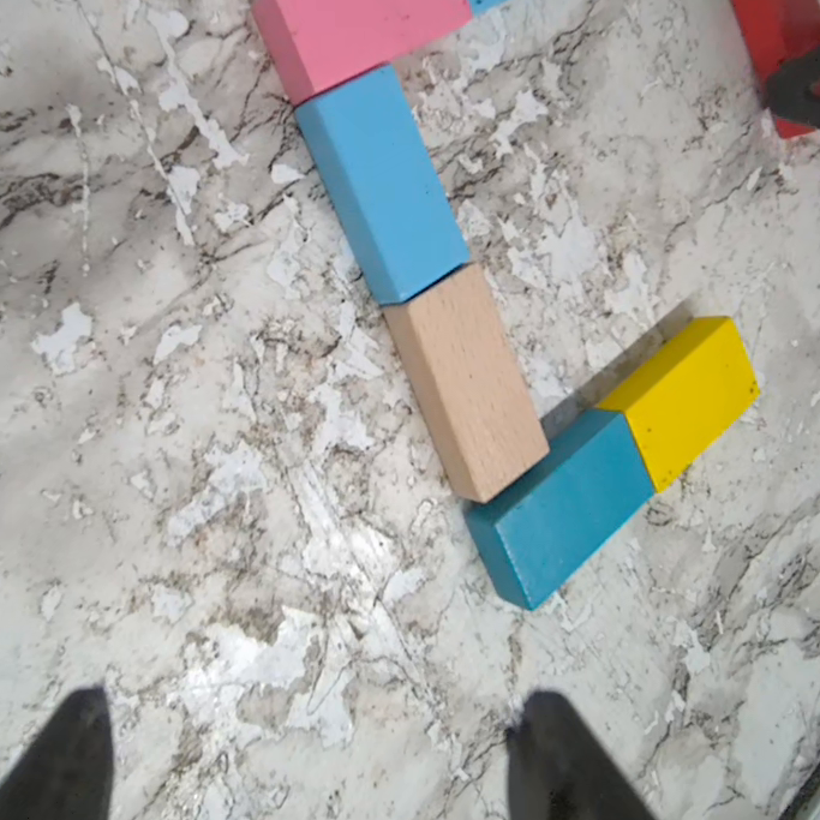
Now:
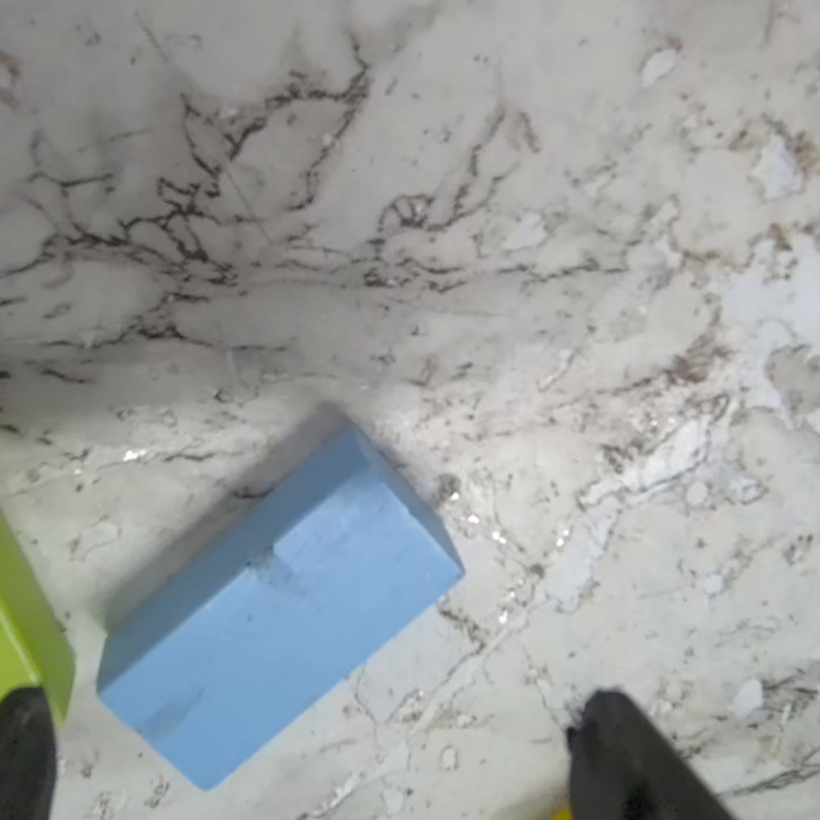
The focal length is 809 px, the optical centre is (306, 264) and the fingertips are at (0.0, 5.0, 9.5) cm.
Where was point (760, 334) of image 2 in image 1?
[221, 700]
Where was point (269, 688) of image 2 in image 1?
out of view
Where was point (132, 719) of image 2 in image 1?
out of view
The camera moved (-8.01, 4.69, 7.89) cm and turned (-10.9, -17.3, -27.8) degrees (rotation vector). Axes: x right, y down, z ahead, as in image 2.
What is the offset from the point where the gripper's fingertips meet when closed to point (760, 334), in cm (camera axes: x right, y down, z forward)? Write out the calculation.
Match in image 1: (221, 700)
Lens distortion: small
With the camera's turn undone = (221, 700) rotated by (10.9, 17.3, 27.8) degrees = (313, 492)
Shift in x = 313 - 760 = -447 px
Pixels from centre = 313 - 306 = 7 px
Depth = (focal length × move right - pixels from centre × move ahead) / shift = (809 × (-8.01) - 7 × 7.89) / (-447) = (-6480.09 - 55.23) / (-447) = -6535.32 / (-447) = 14.6 cm
Right of the camera = (x - centre x) × depth / focal length = (760 - 306) × 14.6 / 809 = 8.2 cm
Down from the camera = (y - centre y) × depth / focal length = (334 - 264) × 14.6 / 809 = 1.3 cm
From the fingertips = (right, down, depth) - fingertips = (8.2, 1.3, 14.6) - (0.0, 5.0, 9.5) = (8.2, -3.7, 5.1) cm
Between the fingers? no
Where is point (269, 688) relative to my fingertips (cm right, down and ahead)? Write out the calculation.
Match in image 1: out of view, so can't triangulate
Estimated depth ≈ 13.9 cm
Right of the camera ≈ -0.6 cm
Down from the camera ≈ 6.8 cm
From the fingertips = (right, down, depth) - fingertips = (-0.6, 6.8, 13.9) - (0.0, 5.0, 9.5) = (-0.6, 1.8, 4.4) cm
Between the fingers? no
